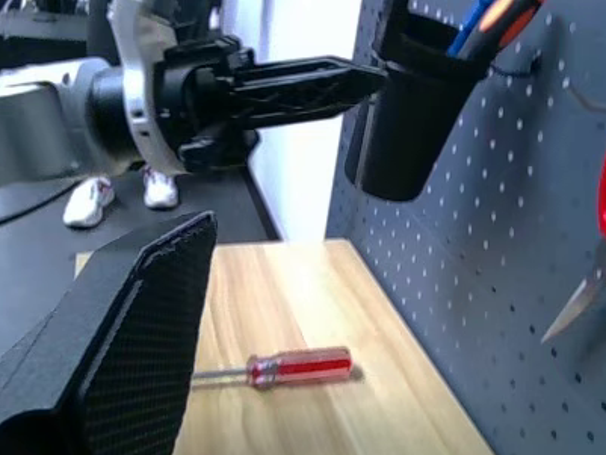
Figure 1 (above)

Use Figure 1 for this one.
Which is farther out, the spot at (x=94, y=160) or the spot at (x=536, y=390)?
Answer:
The spot at (x=536, y=390).
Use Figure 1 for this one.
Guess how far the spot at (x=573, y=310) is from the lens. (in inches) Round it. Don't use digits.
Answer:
Thirteen inches.
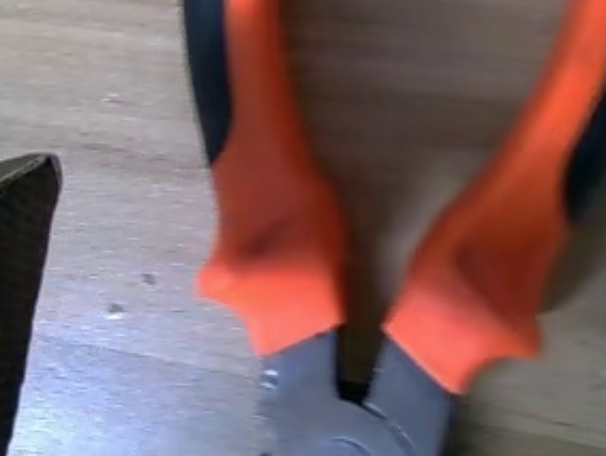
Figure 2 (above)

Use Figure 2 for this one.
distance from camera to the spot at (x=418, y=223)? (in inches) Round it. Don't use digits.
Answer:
Five inches.
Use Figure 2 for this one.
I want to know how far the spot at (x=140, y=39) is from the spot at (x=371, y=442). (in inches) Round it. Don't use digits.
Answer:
Three inches.
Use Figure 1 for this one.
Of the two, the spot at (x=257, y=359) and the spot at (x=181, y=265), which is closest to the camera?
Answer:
The spot at (x=181, y=265).
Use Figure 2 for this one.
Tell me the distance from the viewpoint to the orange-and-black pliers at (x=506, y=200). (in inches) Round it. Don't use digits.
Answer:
Four inches.
